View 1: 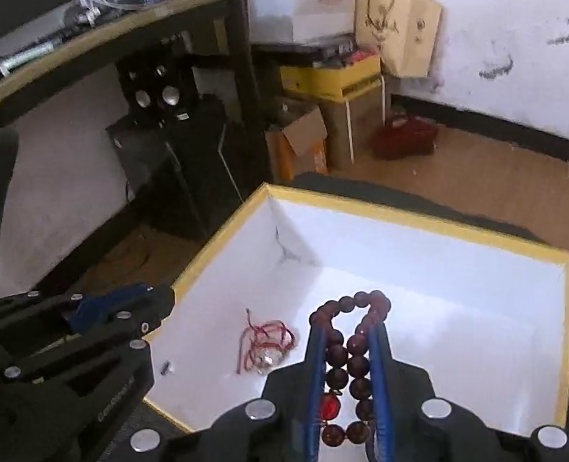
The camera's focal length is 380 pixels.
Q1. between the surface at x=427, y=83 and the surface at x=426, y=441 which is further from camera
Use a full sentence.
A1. Of the surface at x=427, y=83 and the surface at x=426, y=441, the one sitting further away is the surface at x=427, y=83.

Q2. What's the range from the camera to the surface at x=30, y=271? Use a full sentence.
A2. The picture puts the surface at x=30, y=271 at a depth of 1.048 meters.

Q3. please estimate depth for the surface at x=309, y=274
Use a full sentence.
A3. The surface at x=309, y=274 is at a depth of 0.427 meters.

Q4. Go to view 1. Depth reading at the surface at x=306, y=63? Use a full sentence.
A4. The surface at x=306, y=63 appears at a camera distance of 1.047 meters.

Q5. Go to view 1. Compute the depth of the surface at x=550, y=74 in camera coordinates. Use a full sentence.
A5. The surface at x=550, y=74 sits 1.066 meters from the camera.

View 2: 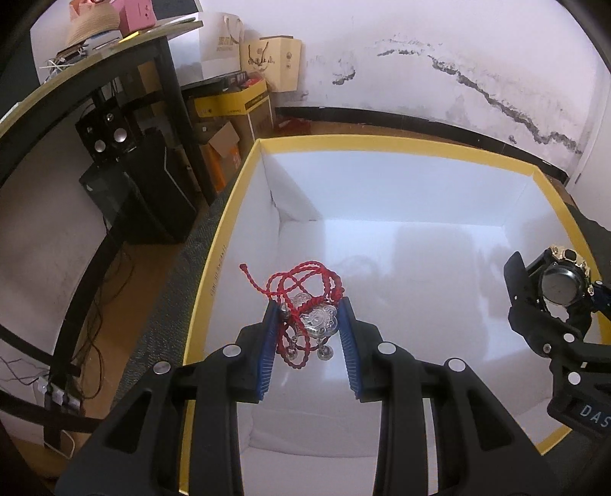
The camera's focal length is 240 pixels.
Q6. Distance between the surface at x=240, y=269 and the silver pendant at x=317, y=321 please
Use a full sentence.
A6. Taking depth into account, the surface at x=240, y=269 and the silver pendant at x=317, y=321 are 0.065 meters apart.

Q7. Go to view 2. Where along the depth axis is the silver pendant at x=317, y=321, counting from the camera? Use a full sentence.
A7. From where the picture was taken, the silver pendant at x=317, y=321 is about 0.112 meters away.

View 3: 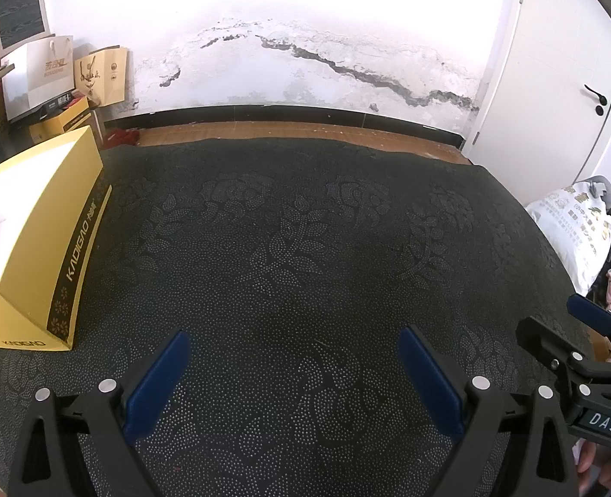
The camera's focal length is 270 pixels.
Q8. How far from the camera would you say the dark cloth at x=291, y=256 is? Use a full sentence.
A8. The scene depth at the dark cloth at x=291, y=256 is 0.267 meters.

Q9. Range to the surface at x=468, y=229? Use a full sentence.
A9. Looking through the camera, the surface at x=468, y=229 is about 0.343 meters away.

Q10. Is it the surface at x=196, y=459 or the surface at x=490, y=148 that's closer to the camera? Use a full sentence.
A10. Of the surface at x=490, y=148 and the surface at x=196, y=459, the one nearer the lens is the surface at x=196, y=459.

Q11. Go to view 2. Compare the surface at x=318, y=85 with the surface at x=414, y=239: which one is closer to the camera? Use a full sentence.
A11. Comparing the surface at x=318, y=85 with the surface at x=414, y=239, the nearer to the camera is the surface at x=414, y=239.

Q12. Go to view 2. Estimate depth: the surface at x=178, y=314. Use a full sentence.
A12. The range from the camera to the surface at x=178, y=314 is 0.207 meters.

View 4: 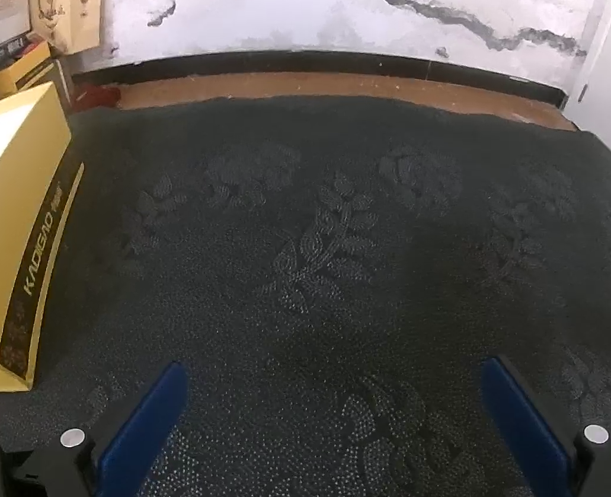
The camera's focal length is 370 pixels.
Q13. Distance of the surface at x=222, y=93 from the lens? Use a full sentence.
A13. The surface at x=222, y=93 appears at a camera distance of 1.328 meters.

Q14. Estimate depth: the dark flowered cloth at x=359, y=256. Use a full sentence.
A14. The dark flowered cloth at x=359, y=256 sits 0.270 meters from the camera.

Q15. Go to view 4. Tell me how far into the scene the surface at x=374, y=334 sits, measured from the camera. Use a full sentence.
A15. The surface at x=374, y=334 sits 0.230 meters from the camera.

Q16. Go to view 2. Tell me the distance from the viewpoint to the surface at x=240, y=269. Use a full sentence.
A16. The estimated depth of the surface at x=240, y=269 from the camera is 0.149 meters.

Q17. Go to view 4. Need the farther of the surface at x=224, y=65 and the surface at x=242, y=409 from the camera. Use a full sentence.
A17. In terms of distance to the camera, between the surface at x=224, y=65 and the surface at x=242, y=409 the larger belongs to the surface at x=224, y=65.

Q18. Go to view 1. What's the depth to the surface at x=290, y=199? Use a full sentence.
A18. Along the camera's viewing axis, the surface at x=290, y=199 is 0.384 meters out.

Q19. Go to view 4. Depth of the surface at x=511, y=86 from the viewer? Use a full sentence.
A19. The depth of the surface at x=511, y=86 is 1.483 meters.

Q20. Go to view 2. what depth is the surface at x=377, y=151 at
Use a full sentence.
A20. Seen from the camera, the surface at x=377, y=151 lies at a depth of 0.182 meters.

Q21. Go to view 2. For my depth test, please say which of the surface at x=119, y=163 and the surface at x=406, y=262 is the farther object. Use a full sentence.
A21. Between the surface at x=119, y=163 and the surface at x=406, y=262, the object deeper in the scene is the surface at x=119, y=163.

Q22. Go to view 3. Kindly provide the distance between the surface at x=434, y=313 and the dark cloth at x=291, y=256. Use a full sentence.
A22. The direct distance between the surface at x=434, y=313 and the dark cloth at x=291, y=256 works out to 0.161 meters.

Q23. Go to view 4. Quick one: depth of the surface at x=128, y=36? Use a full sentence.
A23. From the lens, the surface at x=128, y=36 is about 1.255 meters away.

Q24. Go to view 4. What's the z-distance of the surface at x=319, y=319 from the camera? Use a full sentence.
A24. The surface at x=319, y=319 appears at a camera distance of 0.237 meters.

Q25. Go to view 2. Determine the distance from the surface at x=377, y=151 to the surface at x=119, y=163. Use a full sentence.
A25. Measured point to point, the surface at x=377, y=151 and the surface at x=119, y=163 are 0.728 meters apart.

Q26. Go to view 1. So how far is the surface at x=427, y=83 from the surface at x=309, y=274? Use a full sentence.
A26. The segment joining the surface at x=427, y=83 and the surface at x=309, y=274 has a length of 1.386 meters.

